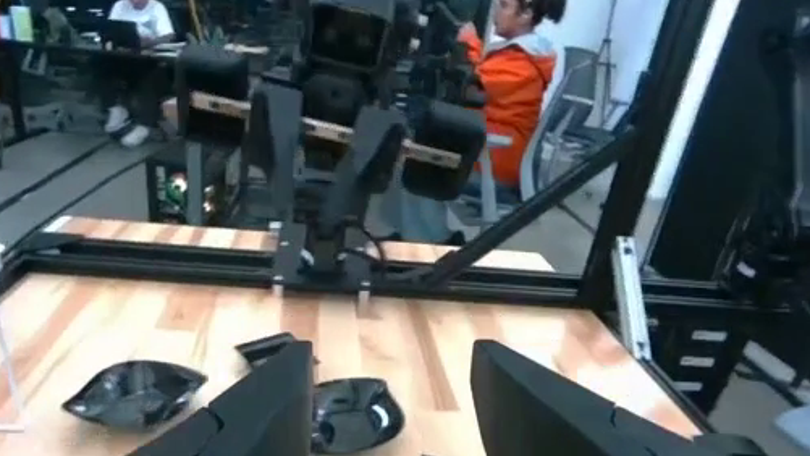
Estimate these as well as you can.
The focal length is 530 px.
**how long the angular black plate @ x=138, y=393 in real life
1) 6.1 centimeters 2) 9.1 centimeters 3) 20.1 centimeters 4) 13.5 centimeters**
2)

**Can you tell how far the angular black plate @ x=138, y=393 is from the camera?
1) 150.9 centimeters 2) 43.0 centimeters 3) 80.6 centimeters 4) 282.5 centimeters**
2)

